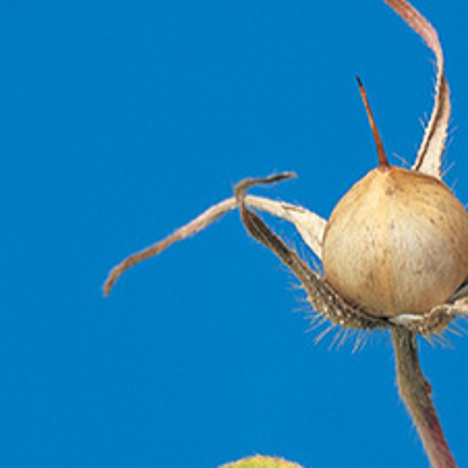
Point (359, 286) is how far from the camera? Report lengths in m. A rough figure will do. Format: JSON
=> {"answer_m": 0.14}
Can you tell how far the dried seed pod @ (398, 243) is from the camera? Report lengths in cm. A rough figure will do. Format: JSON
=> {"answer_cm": 14}
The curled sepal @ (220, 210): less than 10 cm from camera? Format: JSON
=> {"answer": false}
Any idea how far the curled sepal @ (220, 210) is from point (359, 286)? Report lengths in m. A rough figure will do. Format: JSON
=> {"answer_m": 0.01}
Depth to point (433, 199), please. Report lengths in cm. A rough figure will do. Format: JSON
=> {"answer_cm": 14}
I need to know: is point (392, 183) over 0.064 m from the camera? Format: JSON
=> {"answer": true}
